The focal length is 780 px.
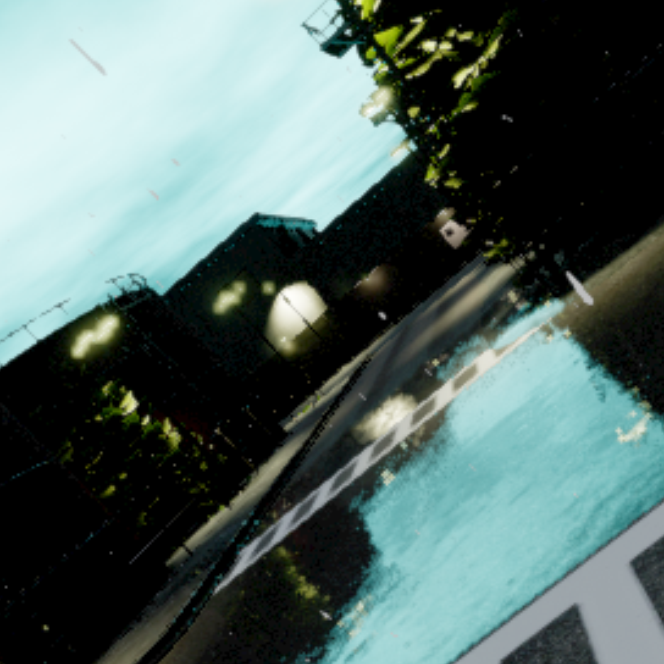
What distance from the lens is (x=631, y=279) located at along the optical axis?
49.7 feet

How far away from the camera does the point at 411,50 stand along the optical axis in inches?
853

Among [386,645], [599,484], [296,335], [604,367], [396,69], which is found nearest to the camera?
[599,484]

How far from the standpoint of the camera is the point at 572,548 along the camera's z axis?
6956 millimetres

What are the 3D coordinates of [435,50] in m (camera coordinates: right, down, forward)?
(2.72, -6.88, 20.06)

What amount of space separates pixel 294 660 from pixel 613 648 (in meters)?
6.38

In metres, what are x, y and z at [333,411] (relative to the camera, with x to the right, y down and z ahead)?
(0.29, 4.25, 41.44)

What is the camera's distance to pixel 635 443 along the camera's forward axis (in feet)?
26.0

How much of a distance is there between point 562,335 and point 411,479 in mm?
4295

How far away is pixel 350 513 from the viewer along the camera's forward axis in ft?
52.8

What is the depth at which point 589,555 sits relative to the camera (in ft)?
21.5

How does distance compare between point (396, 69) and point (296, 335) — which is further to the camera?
point (296, 335)

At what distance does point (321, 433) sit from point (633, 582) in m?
31.3

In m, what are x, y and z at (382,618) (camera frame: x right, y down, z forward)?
(0.62, 3.51, 9.29)

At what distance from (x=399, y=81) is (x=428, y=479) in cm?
1049

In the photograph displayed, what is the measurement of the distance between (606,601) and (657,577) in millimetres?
490

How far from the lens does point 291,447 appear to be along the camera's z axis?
137 ft

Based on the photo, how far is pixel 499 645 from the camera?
6.44 meters

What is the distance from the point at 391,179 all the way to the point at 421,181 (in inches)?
111

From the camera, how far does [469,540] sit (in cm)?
928

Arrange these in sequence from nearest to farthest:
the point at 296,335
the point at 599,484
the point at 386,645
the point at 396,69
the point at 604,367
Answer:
the point at 599,484
the point at 386,645
the point at 604,367
the point at 396,69
the point at 296,335

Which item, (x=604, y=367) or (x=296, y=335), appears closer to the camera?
(x=604, y=367)
